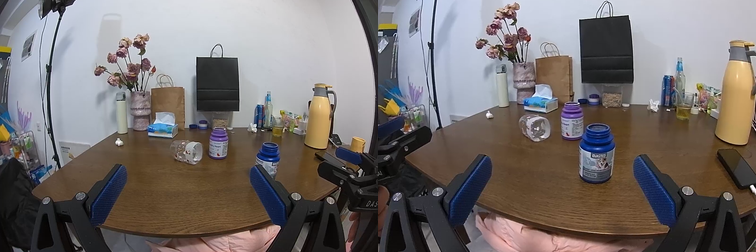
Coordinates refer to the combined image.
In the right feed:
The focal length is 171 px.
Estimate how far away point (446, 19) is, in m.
1.16
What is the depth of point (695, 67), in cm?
72.2
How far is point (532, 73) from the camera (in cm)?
94.4
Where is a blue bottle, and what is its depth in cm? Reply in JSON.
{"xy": [596, 155], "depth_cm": 26.5}
